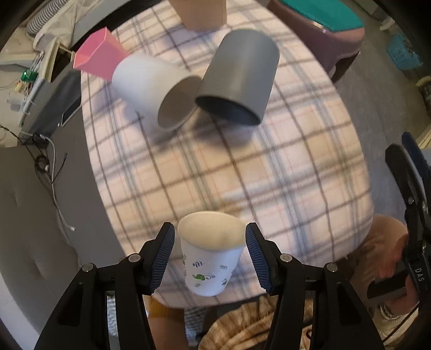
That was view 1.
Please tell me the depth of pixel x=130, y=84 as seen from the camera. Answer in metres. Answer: 0.138 meters.
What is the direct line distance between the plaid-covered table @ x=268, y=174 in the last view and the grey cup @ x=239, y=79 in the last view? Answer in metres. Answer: 0.111 meters.
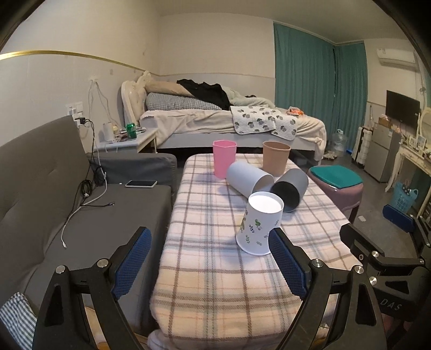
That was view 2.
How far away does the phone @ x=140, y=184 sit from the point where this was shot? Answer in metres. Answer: 0.815 meters.
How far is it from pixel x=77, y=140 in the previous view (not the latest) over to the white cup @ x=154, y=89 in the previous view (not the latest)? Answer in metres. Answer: 0.571 meters.
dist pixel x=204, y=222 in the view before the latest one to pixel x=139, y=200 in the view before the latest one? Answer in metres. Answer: 0.114 meters.
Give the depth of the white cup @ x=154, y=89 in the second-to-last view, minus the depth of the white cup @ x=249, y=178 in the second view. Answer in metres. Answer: -0.207 meters.
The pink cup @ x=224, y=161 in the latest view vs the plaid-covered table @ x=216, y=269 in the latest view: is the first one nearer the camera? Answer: No.
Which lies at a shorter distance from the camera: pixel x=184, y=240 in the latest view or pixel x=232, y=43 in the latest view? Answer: Pixel x=184, y=240 in the latest view.
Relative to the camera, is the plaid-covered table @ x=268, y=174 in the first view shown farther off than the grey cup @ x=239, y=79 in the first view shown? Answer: Yes.
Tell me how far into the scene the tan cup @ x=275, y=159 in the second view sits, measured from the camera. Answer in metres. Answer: 0.453 meters.
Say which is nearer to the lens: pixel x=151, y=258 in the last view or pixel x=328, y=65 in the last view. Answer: Pixel x=151, y=258 in the last view.
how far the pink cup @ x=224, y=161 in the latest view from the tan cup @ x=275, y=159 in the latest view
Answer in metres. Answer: 0.155 meters.
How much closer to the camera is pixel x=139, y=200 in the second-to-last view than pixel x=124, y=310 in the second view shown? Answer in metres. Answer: 0.072 meters.
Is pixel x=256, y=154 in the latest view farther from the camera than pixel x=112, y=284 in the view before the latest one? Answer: Yes.
